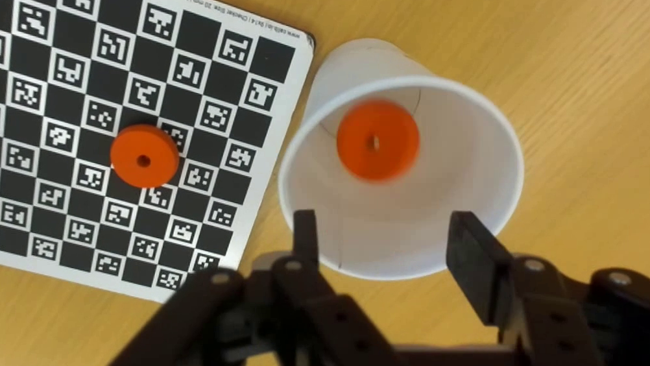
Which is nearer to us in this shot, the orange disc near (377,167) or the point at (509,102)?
orange disc near (377,167)
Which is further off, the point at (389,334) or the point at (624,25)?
point at (389,334)
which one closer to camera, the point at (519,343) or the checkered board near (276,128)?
point at (519,343)
